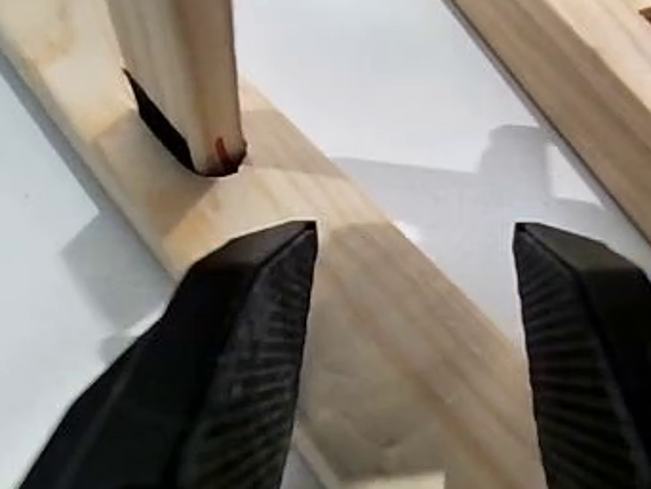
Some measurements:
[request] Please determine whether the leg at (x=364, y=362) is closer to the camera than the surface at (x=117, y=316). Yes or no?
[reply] Yes
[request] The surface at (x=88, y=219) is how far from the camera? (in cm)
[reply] Around 14.6 centimeters
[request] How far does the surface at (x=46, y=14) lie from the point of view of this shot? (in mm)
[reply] Around 176 millimeters
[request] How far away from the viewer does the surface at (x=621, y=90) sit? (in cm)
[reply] Around 13.8 centimeters
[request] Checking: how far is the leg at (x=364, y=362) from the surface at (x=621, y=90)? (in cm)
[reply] Around 9.7 centimeters
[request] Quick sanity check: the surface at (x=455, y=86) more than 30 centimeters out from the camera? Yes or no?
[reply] No
